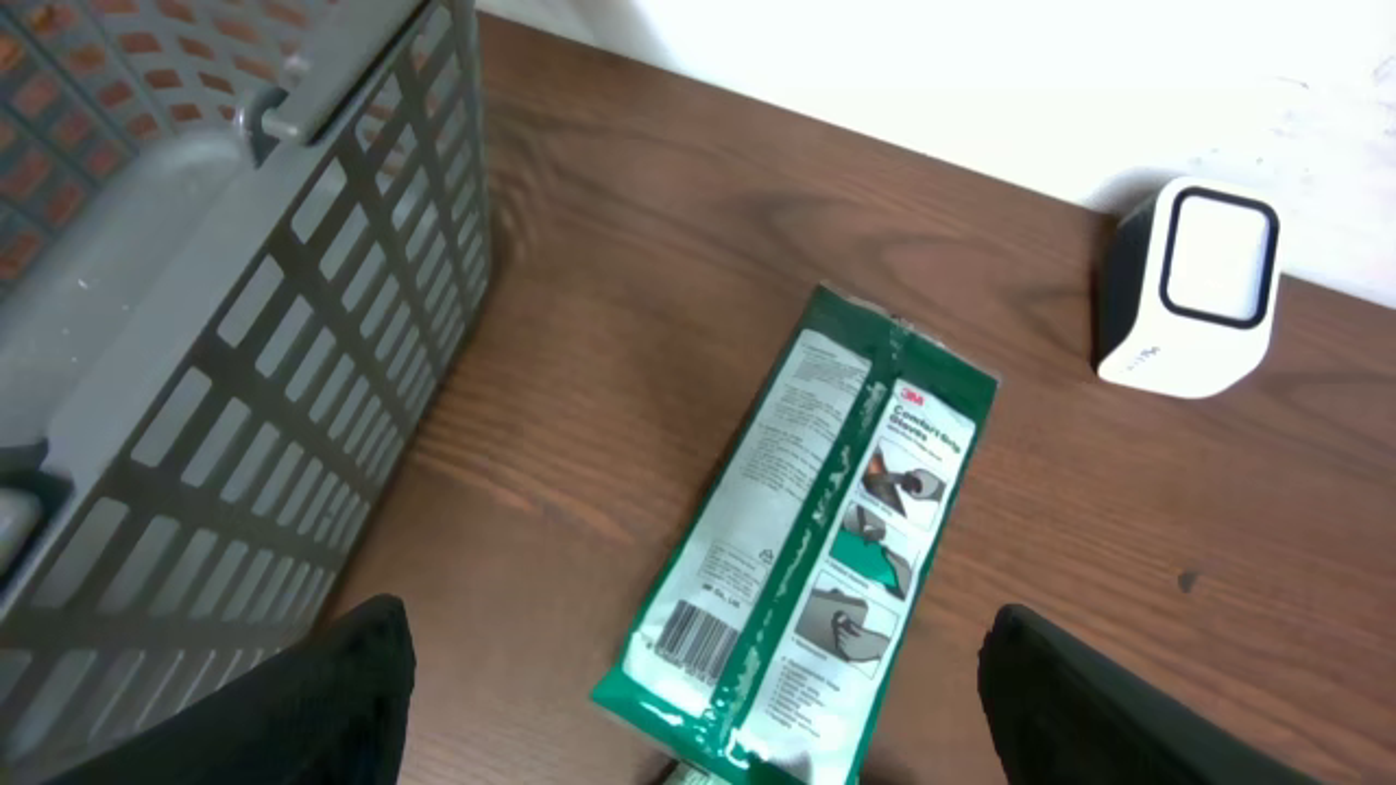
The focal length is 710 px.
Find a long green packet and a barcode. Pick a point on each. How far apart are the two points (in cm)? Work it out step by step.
Long green packet: at (749, 674), depth ≈ 36.1 cm
Barcode: at (694, 644), depth ≈ 36.3 cm
Difference across the image ≈ 3.2 cm
Depth difference = 36.3 − 36.1 = 0.2 cm
Distance = √(difference across the image² + depth difference²) = √(3.2² + 0.2²) = 3.2 cm
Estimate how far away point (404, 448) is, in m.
0.381
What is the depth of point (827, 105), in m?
0.533
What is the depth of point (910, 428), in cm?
44.5
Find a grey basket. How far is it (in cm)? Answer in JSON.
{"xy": [225, 413], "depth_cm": 19.4}
